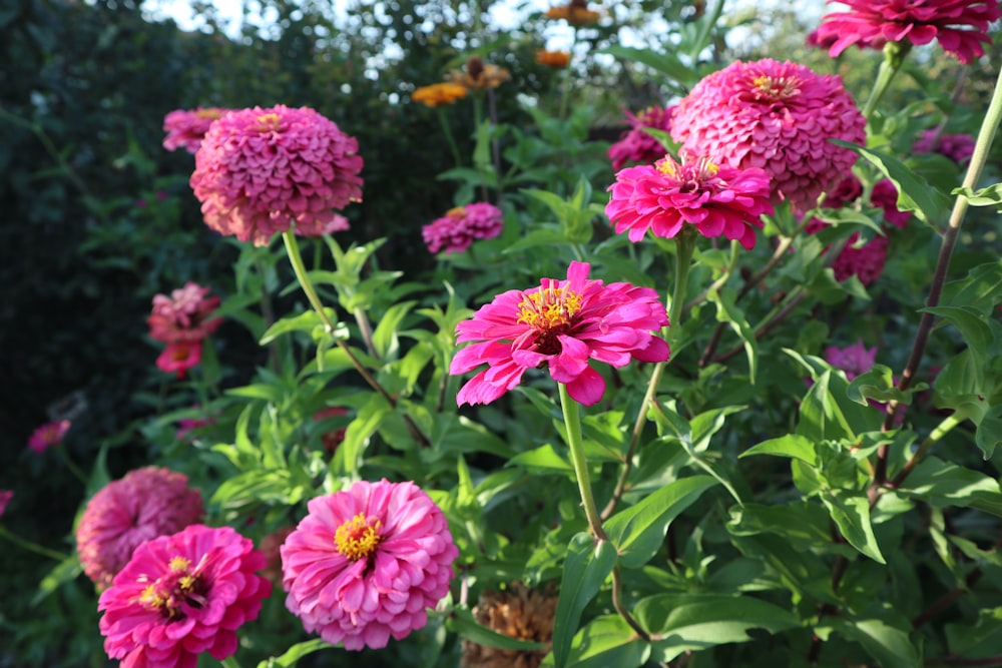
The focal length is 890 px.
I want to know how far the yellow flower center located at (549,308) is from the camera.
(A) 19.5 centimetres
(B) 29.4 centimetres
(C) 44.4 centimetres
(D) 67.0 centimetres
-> B
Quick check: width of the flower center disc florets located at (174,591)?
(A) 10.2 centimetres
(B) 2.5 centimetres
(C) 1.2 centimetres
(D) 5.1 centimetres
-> B
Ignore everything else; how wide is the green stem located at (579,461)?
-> 0.5 centimetres
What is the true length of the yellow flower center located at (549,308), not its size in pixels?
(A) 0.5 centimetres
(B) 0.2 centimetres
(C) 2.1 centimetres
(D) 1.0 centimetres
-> C
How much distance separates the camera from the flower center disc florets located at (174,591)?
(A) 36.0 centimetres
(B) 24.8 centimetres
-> A
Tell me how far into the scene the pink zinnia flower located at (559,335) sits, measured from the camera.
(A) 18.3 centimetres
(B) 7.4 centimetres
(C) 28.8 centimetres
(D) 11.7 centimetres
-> C
